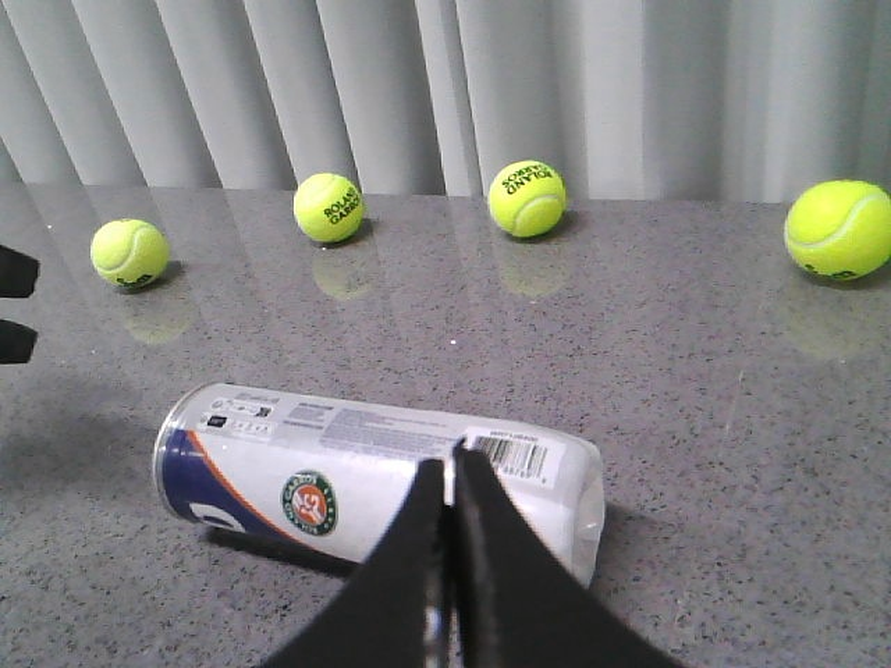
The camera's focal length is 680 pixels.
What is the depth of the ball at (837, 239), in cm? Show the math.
Real size ≈ 6.4 cm
Edges: (837, 181), (837, 279)
Size in the image = 279 - 181 = 98 px
Distance from the camera = focal length · real size / size in the image = 680 · 6.4 / 98 = 44.4 cm
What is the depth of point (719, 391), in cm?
39.9
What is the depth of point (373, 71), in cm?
71.8
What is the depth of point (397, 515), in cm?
9.2
